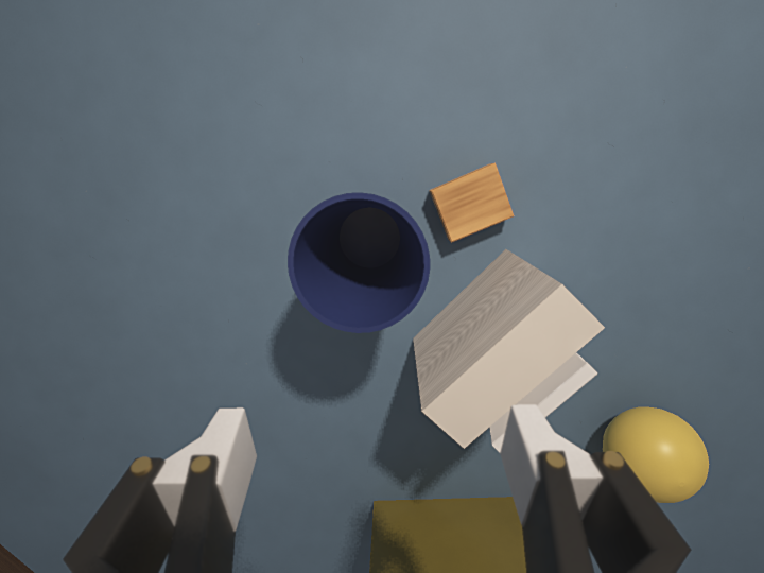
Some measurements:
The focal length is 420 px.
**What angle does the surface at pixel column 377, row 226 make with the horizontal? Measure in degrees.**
0

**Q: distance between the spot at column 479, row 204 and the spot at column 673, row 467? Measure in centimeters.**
22

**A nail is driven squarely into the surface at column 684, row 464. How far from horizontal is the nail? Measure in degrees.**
66

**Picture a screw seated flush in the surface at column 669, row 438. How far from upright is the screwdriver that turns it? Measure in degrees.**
52

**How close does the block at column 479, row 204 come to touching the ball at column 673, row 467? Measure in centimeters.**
17

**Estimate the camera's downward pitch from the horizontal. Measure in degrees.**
76

